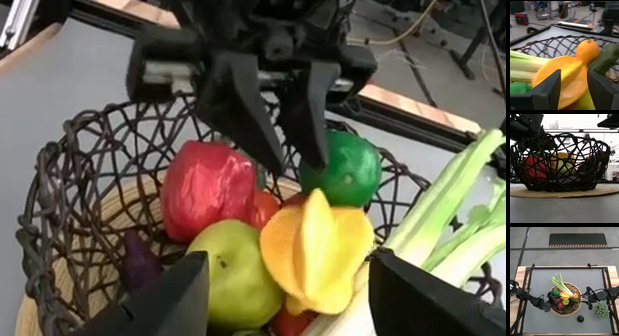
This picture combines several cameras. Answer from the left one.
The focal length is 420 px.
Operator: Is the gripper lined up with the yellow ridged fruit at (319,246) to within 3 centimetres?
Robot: No.
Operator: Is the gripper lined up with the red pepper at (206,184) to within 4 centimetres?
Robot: No.
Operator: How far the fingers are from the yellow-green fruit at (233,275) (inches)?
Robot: 6.2 inches.
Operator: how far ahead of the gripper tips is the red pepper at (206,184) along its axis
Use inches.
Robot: 7.9 inches.
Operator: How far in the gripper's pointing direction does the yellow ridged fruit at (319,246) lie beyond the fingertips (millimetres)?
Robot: 129 millimetres.
